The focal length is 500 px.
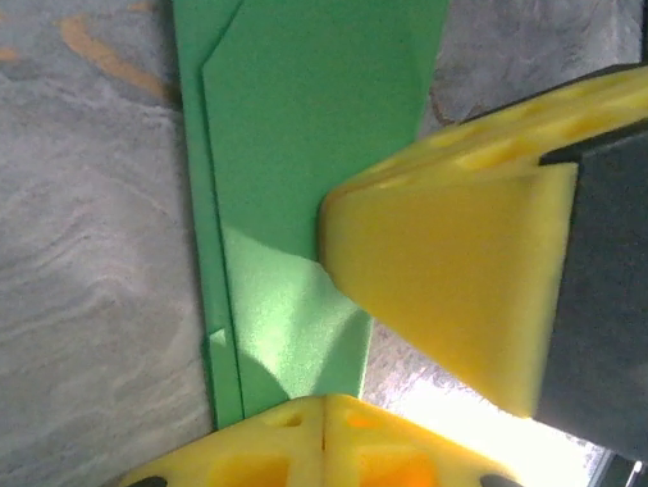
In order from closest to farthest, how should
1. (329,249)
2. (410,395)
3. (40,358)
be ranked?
(40,358), (329,249), (410,395)

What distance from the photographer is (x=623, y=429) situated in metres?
0.068

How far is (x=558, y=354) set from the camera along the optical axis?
0.065 m

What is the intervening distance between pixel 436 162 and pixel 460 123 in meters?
0.030

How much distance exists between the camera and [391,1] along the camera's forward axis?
0.091 meters

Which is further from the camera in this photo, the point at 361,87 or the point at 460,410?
the point at 460,410

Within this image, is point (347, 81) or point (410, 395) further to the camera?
point (410, 395)

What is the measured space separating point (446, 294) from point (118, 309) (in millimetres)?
44

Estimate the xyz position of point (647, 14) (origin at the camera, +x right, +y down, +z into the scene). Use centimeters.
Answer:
(12.8, -9.1, 19.9)

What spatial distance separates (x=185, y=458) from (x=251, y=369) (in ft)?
0.058

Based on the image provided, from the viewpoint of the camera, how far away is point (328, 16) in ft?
0.267

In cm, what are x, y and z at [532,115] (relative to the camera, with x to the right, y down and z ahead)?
(3.6, -2.2, 8.8)

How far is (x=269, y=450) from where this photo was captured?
0.232ft

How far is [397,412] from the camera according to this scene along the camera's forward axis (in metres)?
0.117

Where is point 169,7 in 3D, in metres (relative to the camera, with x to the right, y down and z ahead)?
(-0.020, -0.031, 0.064)

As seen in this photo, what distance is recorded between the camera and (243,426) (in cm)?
7.7

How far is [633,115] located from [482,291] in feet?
0.110

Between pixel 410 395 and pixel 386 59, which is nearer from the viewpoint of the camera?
pixel 386 59

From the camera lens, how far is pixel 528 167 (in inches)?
2.44

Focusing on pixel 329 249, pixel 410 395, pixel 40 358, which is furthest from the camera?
pixel 410 395

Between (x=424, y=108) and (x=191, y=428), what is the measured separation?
0.076m

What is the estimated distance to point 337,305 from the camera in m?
0.093

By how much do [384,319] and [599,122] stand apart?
0.044 meters
